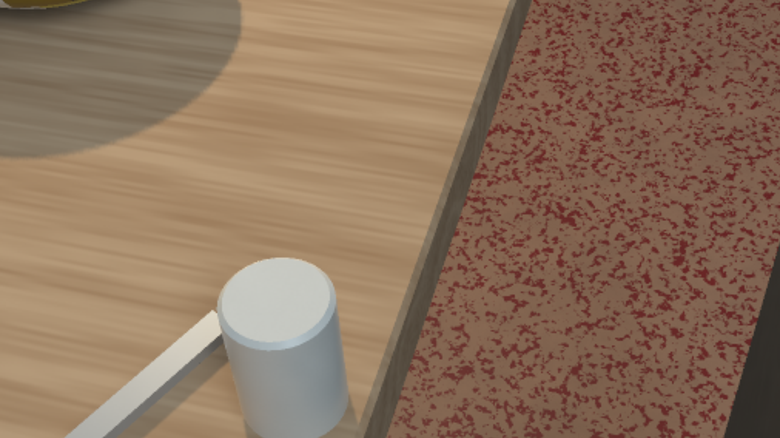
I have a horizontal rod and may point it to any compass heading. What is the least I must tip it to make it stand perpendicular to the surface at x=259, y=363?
0°
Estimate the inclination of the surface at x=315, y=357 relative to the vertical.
0°
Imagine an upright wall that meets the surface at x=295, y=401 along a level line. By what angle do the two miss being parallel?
0°
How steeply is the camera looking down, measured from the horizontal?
46°
